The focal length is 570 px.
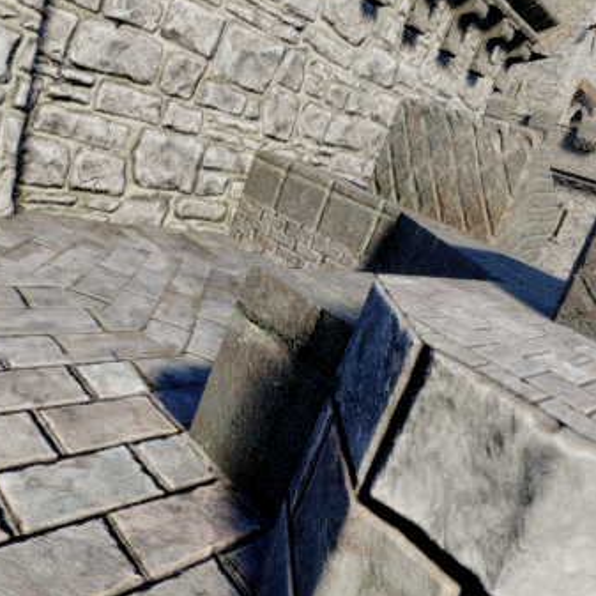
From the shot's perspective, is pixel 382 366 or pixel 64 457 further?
pixel 64 457

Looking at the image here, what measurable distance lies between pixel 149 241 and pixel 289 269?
3.79 m

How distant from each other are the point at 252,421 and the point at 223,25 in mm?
4675

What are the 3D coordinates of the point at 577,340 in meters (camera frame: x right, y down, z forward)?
(0.53, 0.07, 1.20)

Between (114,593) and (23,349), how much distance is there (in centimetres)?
183

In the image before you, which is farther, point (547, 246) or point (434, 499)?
point (547, 246)

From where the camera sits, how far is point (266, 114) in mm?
6033

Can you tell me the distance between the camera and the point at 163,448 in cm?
157

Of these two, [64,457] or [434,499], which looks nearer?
[434,499]

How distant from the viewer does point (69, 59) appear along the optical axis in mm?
4185

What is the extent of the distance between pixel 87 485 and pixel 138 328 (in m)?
2.13

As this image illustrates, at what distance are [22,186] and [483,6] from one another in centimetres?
654

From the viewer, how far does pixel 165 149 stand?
17.3 feet

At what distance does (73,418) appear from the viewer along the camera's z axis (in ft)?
4.98

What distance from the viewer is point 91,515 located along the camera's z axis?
126 centimetres

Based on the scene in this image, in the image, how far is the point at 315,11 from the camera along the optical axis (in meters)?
5.85

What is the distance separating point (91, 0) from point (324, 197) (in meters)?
2.81

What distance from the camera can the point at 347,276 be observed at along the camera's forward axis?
69.4 inches

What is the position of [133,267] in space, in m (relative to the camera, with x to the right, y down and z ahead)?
(-1.29, -0.24, 4.29)

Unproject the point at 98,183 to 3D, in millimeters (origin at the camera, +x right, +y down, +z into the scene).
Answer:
(-1845, -1056, 4927)

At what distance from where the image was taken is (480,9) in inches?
296

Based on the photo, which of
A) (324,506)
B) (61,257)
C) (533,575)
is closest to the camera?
(533,575)

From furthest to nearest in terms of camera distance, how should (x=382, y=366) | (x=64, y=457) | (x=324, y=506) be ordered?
(x=64, y=457) > (x=324, y=506) > (x=382, y=366)
